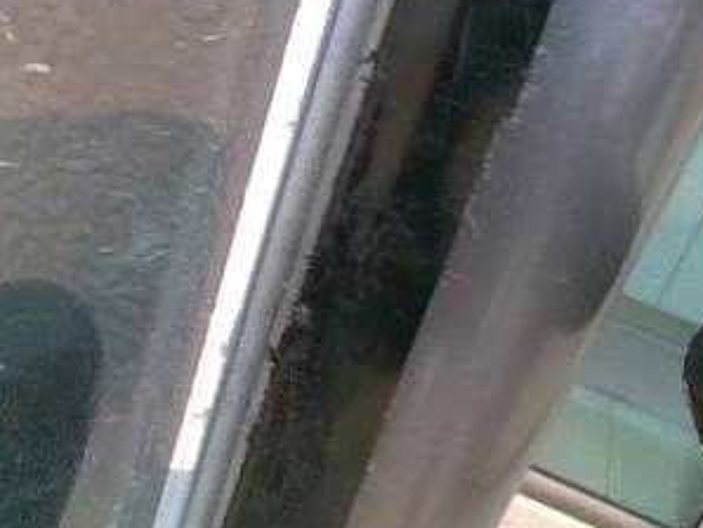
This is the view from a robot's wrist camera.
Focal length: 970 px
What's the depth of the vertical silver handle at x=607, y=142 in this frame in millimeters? 90 mm.
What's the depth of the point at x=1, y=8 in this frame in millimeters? 100 mm.
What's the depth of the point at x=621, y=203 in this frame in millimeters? 94 mm.
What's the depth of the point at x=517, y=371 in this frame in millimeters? 103 mm.
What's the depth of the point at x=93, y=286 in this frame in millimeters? 109 mm.
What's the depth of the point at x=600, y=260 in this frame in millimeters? 97 mm.
